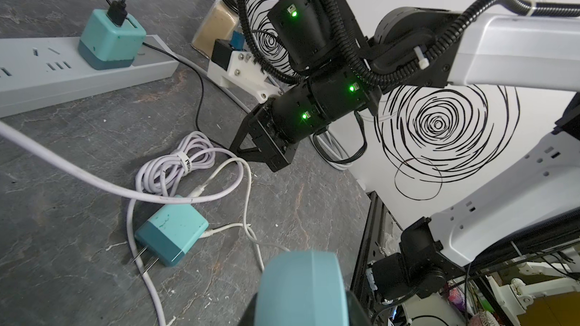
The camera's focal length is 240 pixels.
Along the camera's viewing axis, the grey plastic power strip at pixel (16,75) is 18.2 cm out.
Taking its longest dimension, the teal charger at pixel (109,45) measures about 5.9 cm.
